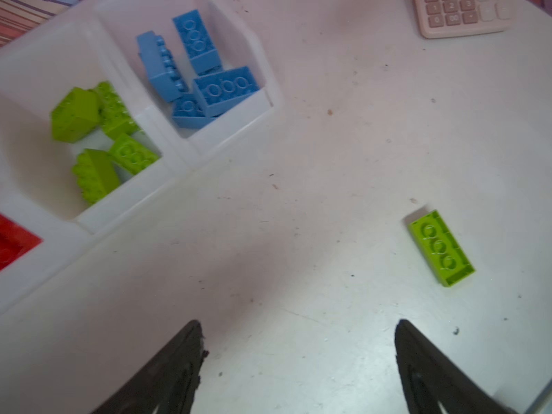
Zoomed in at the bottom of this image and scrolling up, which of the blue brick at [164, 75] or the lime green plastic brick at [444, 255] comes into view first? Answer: the lime green plastic brick
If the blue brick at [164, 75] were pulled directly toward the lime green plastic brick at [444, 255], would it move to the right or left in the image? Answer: right
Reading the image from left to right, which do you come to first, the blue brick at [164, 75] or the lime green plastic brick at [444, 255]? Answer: the blue brick
